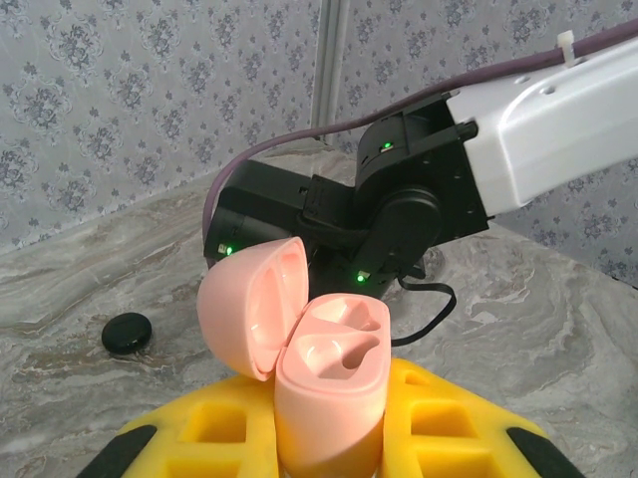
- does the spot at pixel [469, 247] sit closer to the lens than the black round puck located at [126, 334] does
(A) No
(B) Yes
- (A)
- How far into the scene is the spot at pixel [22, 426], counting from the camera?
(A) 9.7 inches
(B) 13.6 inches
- (B)
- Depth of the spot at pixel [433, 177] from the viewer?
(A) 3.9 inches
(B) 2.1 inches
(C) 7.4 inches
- (C)
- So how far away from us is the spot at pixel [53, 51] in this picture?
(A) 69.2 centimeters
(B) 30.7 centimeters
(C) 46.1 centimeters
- (C)
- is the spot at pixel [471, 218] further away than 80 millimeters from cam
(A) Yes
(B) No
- (A)
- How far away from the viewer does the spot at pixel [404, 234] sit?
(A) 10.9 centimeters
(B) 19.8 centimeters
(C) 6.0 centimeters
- (B)
